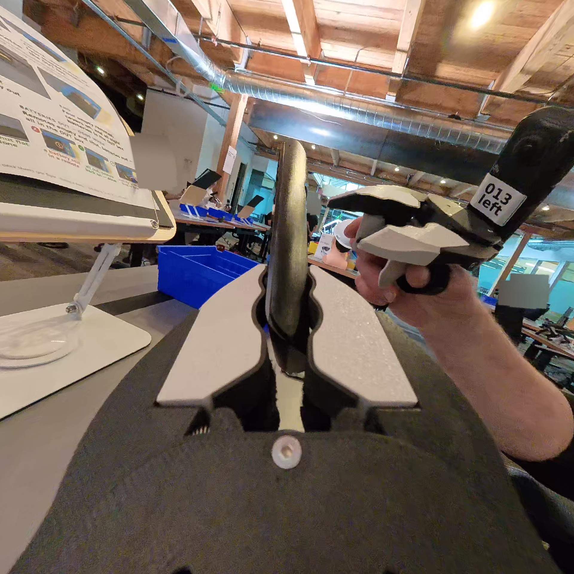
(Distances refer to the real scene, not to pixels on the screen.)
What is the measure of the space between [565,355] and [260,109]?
522.3cm

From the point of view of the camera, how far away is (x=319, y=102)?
348.9 centimetres

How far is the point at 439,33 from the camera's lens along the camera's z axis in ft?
8.87

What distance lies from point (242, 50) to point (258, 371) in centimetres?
526.8

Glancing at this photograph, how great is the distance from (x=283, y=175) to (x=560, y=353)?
2825 mm

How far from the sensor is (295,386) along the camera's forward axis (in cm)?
38.2

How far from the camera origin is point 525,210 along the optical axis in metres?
0.20

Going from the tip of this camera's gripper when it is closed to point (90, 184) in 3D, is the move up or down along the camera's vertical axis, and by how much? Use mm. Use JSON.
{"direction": "up", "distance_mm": 109}

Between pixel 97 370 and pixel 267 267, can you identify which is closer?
pixel 267 267

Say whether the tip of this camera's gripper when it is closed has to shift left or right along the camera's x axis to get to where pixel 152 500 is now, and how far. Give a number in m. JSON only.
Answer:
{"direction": "left", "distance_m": 0.025}

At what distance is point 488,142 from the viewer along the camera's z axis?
10.060ft

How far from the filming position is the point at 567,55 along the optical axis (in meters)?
2.48

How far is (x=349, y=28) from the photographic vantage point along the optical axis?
3.02m

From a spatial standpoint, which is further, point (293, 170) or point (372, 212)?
point (372, 212)

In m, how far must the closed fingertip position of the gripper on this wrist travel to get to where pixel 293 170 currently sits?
0.07

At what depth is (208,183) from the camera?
263.6cm

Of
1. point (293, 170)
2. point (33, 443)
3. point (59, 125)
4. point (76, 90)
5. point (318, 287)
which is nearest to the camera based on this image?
point (318, 287)

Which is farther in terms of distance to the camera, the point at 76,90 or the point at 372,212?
the point at 76,90

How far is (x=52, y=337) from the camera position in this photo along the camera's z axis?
30.5cm

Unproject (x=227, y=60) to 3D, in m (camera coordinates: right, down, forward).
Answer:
(-0.986, -3.781, 4.021)

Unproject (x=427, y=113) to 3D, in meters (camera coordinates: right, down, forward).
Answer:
(1.877, -2.317, 3.221)

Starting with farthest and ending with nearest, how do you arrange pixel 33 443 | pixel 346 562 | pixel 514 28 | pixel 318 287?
1. pixel 514 28
2. pixel 33 443
3. pixel 318 287
4. pixel 346 562

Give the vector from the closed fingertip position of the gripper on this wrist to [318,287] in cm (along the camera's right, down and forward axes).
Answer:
(1.3, 1.0, -3.8)

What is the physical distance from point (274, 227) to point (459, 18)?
4.02 m

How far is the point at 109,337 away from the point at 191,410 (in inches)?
14.61

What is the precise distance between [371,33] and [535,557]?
14.636ft

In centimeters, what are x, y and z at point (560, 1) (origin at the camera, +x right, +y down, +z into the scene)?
(235.0, -245.0, 206.8)
